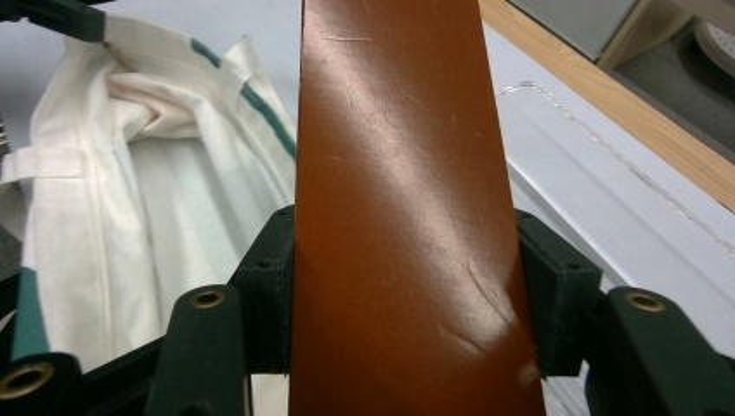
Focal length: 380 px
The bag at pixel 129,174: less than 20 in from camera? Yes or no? Yes.
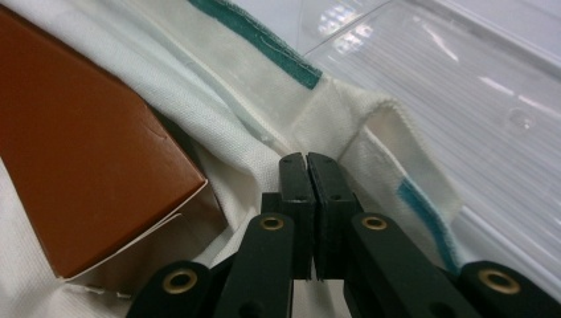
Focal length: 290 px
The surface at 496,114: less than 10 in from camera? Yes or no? Yes.
